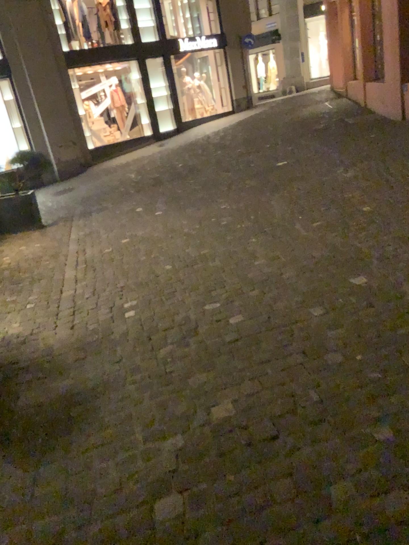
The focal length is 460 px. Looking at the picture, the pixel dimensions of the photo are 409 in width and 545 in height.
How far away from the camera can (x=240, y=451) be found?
176 centimetres

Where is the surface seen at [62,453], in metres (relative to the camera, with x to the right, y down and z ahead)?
(-0.62, 0.82, 2.01)

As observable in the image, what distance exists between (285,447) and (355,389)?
0.42 m

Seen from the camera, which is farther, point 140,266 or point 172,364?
point 140,266

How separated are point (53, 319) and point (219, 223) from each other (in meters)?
2.11

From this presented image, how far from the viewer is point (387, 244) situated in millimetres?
3295

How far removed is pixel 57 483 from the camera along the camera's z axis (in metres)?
1.84

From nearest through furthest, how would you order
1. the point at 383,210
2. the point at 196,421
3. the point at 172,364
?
1. the point at 196,421
2. the point at 172,364
3. the point at 383,210

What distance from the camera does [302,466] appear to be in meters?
1.62

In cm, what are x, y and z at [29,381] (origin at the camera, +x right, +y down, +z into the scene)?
(-102, 67, 269)

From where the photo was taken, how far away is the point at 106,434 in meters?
2.05

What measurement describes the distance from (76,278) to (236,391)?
2729 mm

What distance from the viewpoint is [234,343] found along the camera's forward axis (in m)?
2.54

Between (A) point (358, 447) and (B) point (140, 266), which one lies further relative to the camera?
(B) point (140, 266)

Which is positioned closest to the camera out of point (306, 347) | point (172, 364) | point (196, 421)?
point (196, 421)

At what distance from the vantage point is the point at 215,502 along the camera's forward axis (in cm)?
156

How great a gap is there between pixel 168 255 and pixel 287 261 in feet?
4.32

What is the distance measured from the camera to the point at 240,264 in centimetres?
369

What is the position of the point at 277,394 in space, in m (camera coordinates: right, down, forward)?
(0.33, 0.57, 2.03)

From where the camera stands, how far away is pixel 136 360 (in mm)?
2635

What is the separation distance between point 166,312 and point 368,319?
1.35 m

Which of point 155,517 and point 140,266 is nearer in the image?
point 155,517

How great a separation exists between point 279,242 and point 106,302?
5.05 feet
